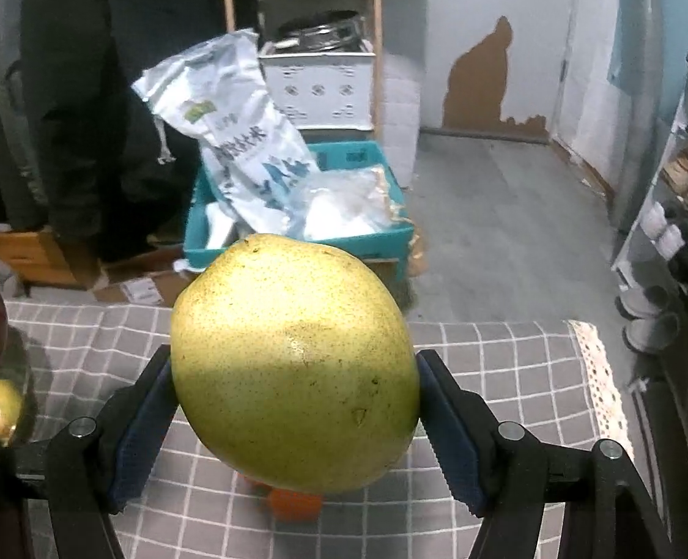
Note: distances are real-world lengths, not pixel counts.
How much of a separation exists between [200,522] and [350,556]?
138 mm

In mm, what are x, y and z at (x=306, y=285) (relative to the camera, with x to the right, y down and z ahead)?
(-9, 2, 89)

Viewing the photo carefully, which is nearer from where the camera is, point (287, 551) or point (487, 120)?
point (287, 551)

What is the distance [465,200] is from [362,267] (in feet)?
4.100

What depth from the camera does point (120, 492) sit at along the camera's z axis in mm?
57

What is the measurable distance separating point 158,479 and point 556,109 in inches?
78.02

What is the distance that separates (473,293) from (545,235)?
42.1 centimetres

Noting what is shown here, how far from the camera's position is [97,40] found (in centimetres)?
41.6

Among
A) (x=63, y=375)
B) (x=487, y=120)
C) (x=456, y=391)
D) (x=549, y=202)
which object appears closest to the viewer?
(x=456, y=391)

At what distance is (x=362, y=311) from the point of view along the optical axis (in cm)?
9.0

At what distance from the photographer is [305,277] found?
90mm

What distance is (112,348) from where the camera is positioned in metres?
0.368

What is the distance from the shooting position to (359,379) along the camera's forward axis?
0.083m

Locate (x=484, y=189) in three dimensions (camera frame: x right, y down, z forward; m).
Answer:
(0.526, -0.322, 1.307)

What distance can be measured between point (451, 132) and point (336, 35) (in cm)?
105.6

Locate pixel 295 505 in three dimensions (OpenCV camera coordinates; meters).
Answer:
(-0.034, 0.185, 0.266)

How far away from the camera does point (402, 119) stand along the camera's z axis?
1078 millimetres

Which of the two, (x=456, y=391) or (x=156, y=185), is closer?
(x=456, y=391)

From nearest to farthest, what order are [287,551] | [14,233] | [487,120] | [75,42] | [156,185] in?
[287,551], [75,42], [156,185], [14,233], [487,120]

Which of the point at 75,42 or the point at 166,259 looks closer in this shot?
the point at 75,42

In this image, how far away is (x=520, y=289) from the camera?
3.190 ft

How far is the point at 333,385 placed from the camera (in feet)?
0.266

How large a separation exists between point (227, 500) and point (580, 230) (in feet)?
4.434
